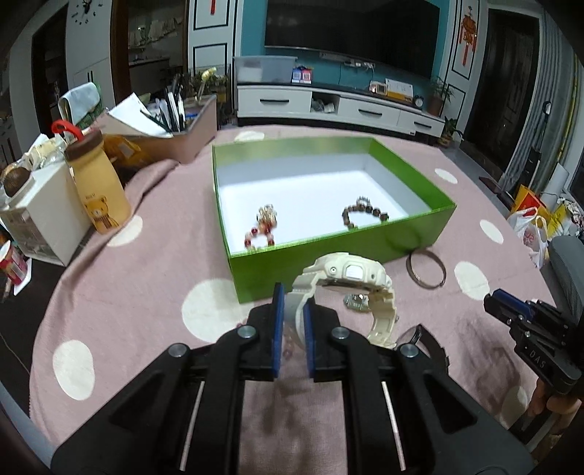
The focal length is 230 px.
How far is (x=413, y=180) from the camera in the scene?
0.295 metres

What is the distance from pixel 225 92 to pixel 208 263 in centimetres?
187.7

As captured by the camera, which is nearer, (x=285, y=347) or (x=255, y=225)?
(x=285, y=347)

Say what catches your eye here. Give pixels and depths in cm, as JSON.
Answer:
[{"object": "green box", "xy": [383, 244], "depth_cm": 21.4}, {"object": "cream watch", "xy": [346, 277], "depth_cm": 10.5}]

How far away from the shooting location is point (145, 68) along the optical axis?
77.44 inches

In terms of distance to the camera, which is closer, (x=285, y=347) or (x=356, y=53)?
(x=285, y=347)

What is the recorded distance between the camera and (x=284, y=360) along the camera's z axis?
0.551 feet

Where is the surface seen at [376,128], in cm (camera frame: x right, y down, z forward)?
(78.9, -95.4, 182.8)

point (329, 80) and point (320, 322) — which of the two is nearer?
point (320, 322)

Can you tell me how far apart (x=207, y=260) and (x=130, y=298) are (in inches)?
4.00

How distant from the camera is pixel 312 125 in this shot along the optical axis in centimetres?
179.6

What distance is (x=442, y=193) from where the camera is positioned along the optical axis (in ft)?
0.811

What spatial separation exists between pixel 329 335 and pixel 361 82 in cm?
231.8

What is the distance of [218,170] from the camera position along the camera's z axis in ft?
1.022

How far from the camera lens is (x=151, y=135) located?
0.300 meters

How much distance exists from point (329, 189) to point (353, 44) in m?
1.984

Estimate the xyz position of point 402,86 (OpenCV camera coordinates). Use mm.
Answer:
(1116, -1461, 1719)

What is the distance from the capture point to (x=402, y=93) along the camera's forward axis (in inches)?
69.41
